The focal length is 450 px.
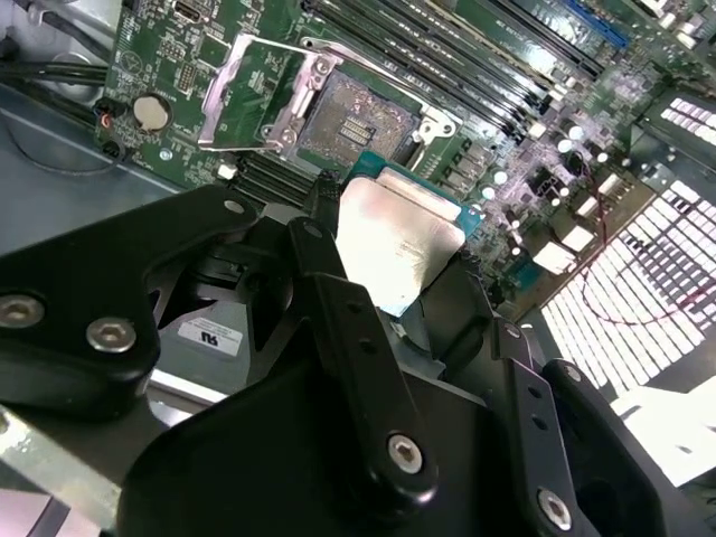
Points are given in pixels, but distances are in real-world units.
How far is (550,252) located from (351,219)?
0.19 metres

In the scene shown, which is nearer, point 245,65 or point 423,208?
point 423,208

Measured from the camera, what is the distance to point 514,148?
275 mm

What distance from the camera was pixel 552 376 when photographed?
4.33 inches

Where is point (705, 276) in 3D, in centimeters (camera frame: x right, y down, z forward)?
(16.5, 0.5, 20.8)

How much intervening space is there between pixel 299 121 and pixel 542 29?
5.59 inches

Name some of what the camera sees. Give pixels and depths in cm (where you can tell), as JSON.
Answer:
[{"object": "cover", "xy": [222, 95]}, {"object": "cpu", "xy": [402, 239], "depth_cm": 14.6}]

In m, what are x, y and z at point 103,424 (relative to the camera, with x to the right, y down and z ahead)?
(-0.035, 0.022, 0.060)

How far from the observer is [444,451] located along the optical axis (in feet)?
0.24

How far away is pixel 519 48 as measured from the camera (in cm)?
24.1

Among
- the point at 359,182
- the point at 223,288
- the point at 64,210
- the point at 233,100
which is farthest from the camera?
the point at 233,100

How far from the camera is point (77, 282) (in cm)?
6.6

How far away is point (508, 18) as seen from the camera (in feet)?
0.76

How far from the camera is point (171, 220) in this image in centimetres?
8.8

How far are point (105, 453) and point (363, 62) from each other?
0.24 m

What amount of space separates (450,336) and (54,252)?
102mm

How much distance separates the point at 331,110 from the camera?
0.854ft
